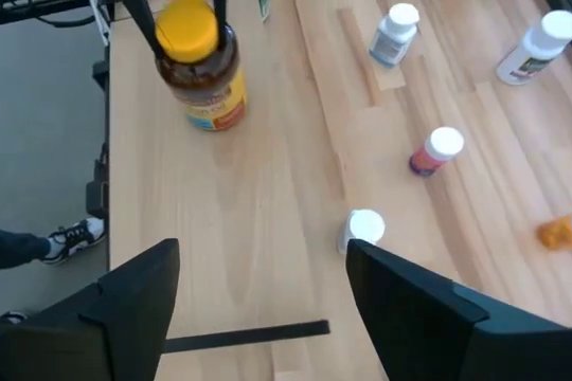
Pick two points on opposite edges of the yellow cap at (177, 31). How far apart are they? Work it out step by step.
Real span ≈ 4.5 cm
Edges: (156, 31), (217, 31)
Span in the image = 217 - 156 = 61 px
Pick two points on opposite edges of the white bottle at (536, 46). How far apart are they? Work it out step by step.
Real span ≈ 4.9 cm
Edges: (525, 34), (550, 61)
Span in the image = √((550 - 525)² + (61 - 34)²) = 37 px
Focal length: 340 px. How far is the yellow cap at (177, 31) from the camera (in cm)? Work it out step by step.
Distance = focal length × real span / span in the image = 340 × 4.5 / 61 = 25.1 cm
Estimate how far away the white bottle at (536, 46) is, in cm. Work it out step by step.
Distance = focal length × real span / span in the image = 340 × 4.9 / 37 = 45.0 cm
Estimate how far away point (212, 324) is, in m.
0.31
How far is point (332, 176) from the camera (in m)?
0.50
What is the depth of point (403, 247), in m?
0.46
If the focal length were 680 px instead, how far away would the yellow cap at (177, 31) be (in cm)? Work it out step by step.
Distance = focal length × real span / span in the image = 680 × 4.5 / 61 = 50.2 cm
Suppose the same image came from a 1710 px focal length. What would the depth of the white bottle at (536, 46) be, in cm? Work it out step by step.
Distance = focal length × real span / span in the image = 1710 × 4.9 / 37 = 226.5 cm
